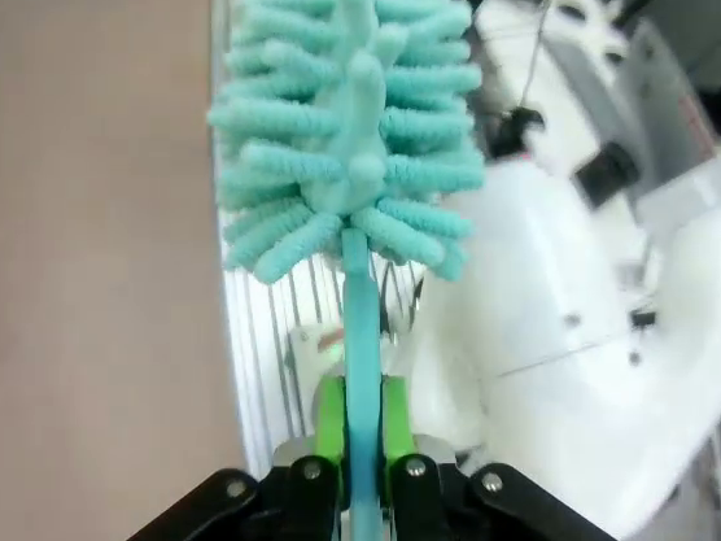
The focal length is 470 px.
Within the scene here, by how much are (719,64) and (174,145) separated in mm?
2661

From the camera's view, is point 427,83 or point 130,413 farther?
point 130,413

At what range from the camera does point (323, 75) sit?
0.116 metres

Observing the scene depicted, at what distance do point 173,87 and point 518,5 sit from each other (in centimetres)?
79.8

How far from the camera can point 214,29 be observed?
53.7 cm

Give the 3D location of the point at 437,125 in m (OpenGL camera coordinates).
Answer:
(0.022, 0.042, -0.130)

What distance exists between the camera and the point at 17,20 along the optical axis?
0.437m

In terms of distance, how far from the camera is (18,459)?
12.18 inches

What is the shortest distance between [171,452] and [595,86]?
1020mm

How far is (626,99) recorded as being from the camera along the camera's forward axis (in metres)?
0.887

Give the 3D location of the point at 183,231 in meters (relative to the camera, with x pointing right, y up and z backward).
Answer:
(-0.173, 0.039, -0.438)

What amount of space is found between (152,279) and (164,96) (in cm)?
21.9

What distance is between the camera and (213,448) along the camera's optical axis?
380 mm

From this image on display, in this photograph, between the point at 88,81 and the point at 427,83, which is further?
the point at 88,81

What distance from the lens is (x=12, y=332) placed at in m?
0.344

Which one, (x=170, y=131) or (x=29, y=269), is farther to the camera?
(x=170, y=131)

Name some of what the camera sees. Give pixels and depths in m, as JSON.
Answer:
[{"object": "teal microfibre duster", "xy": [346, 114], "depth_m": 0.117}]

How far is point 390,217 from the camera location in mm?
130
